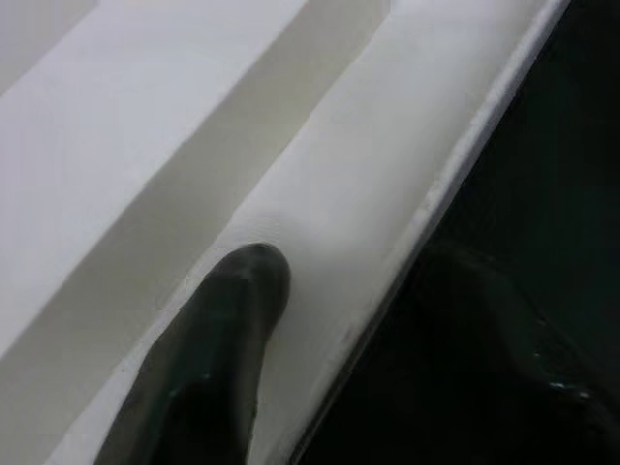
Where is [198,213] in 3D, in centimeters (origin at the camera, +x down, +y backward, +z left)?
(-0.5, -11.0, 3.2)

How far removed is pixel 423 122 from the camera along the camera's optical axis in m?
0.119

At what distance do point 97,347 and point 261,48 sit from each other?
0.300ft

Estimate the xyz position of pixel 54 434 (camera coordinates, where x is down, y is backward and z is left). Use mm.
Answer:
(49, -96, 63)

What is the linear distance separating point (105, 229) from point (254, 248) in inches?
1.42

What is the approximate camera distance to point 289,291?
0.101m

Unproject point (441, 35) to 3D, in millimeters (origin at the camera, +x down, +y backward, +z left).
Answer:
(-65, -131, -42)

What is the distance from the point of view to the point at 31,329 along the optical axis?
3.42 inches

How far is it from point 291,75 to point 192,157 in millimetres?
42

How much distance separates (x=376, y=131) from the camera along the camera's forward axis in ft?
0.402

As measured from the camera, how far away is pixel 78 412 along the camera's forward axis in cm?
9.8

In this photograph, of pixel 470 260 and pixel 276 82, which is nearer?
pixel 470 260

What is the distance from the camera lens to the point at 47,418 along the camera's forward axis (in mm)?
93

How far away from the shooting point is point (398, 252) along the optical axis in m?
0.096

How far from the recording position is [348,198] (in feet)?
0.377

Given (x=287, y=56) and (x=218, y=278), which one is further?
(x=287, y=56)

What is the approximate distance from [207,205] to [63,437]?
68mm

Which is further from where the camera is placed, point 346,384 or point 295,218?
point 295,218

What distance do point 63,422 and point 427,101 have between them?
0.132 meters

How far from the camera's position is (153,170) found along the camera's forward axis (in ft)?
0.332
